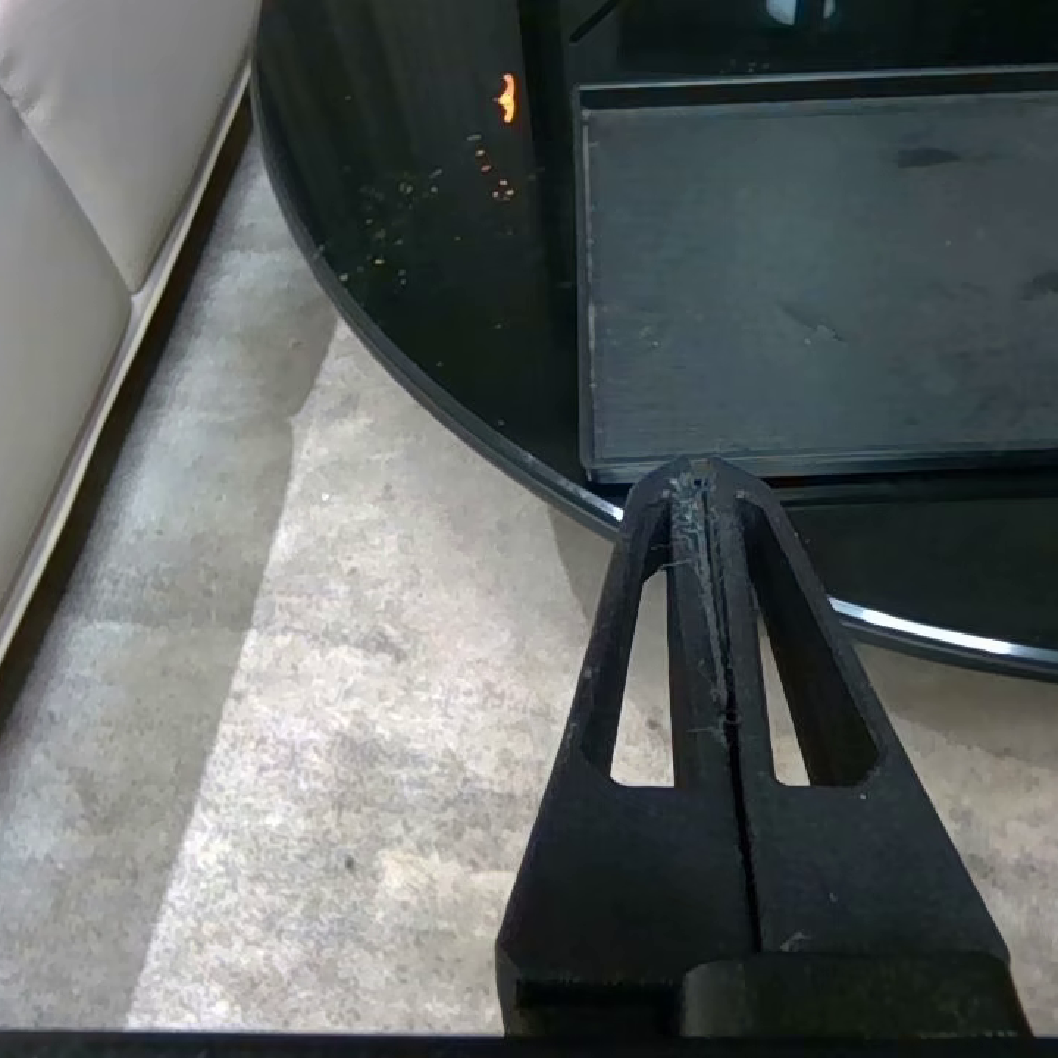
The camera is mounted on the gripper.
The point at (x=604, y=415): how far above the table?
0.0 cm
